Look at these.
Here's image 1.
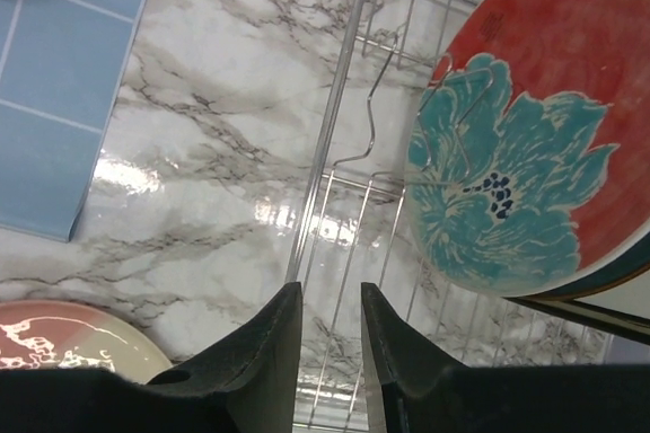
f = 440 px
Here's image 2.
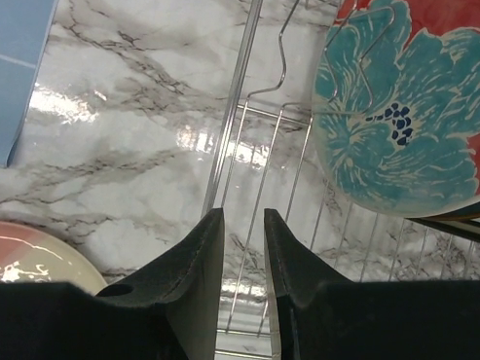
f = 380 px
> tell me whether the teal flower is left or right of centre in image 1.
Right
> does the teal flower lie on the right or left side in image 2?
Right
